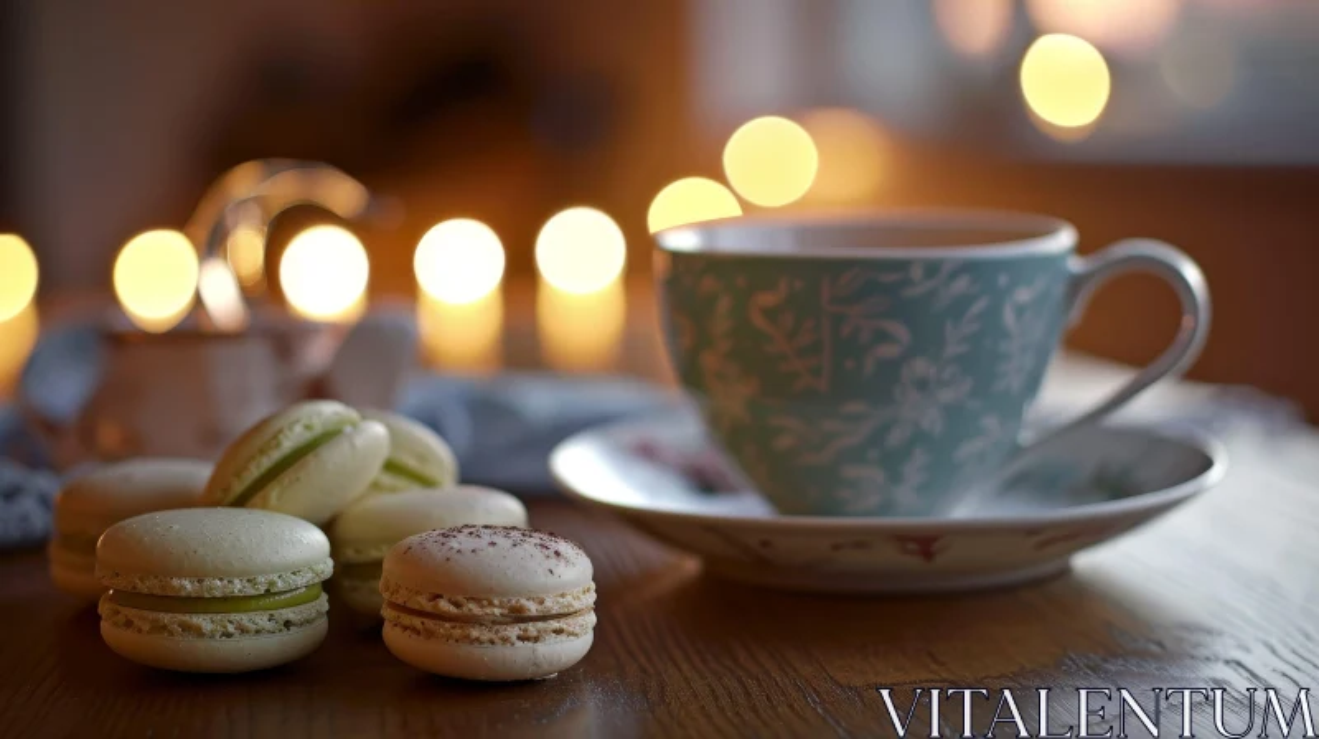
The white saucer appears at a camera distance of 0.467 meters.
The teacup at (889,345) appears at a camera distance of 0.494 meters.
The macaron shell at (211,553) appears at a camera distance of 0.419 meters.
